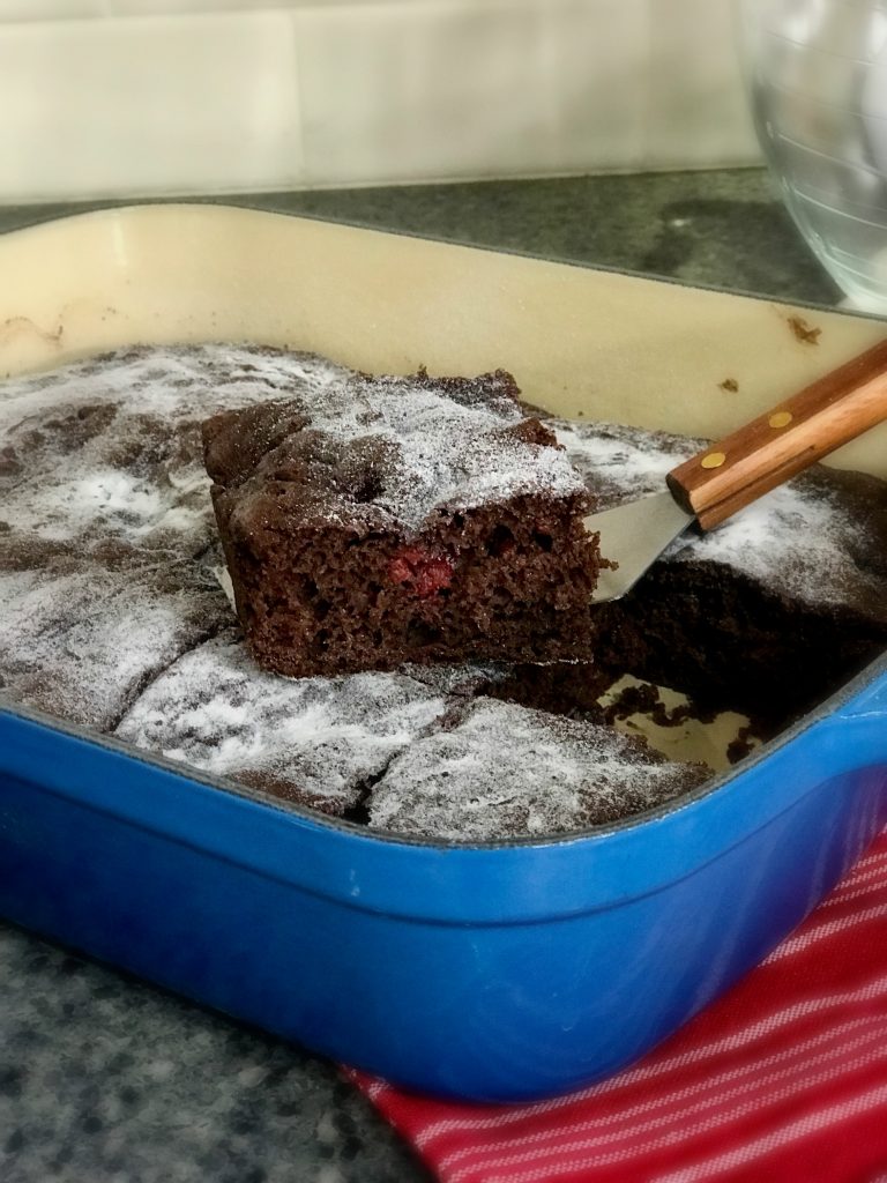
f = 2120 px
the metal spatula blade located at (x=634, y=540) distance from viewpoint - 42.8 cm.
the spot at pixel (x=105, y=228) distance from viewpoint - 51.3 cm.
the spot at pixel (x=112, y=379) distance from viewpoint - 48.8 cm.
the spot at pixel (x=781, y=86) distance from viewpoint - 51.8 cm.
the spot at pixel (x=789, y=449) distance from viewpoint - 42.2 cm.
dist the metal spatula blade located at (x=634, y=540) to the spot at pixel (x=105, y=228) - 16.7 cm.
